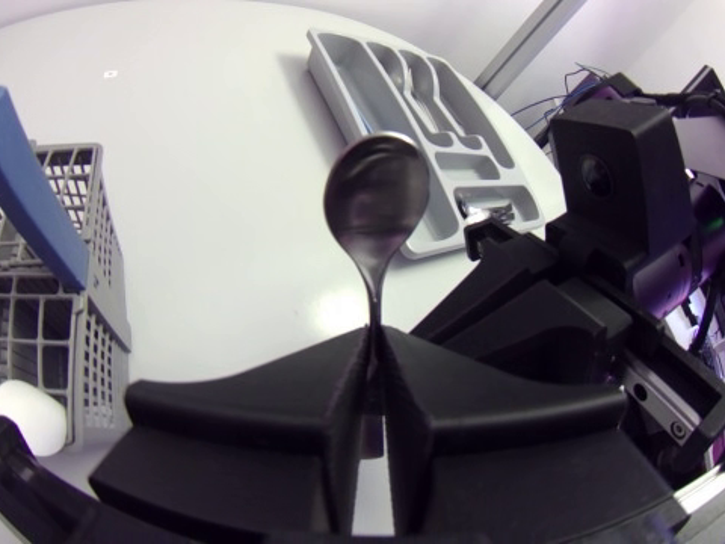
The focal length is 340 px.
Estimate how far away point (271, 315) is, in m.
0.26
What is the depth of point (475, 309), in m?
0.13
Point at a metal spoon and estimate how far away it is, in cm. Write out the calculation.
Position in the image: (378, 183)
Edges: (326, 216), (401, 245)
Size in pixels = sqrt((401 - 326)^2 + (245 - 216)^2) = 80 px
Actual size: about 2.5 cm
Distance = focal length * actual size / size in pixels = 340 * 2.5 / 80 = 10.6 cm
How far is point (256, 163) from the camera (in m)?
0.33
